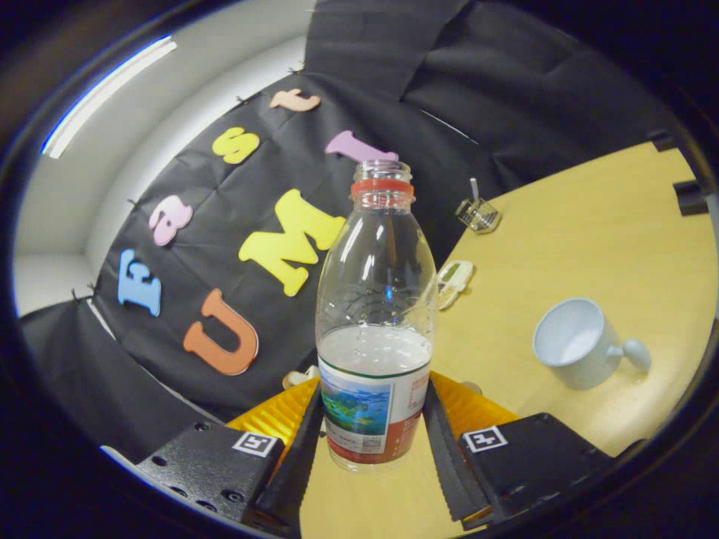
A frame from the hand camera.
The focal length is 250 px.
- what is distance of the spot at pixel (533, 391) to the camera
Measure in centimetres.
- 24.4 cm.
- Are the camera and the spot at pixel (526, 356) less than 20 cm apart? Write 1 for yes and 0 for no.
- 0
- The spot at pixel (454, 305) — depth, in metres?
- 0.615 m.
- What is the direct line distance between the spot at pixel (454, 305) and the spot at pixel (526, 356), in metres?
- 0.312 m.
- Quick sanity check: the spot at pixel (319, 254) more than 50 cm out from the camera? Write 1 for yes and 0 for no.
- 1
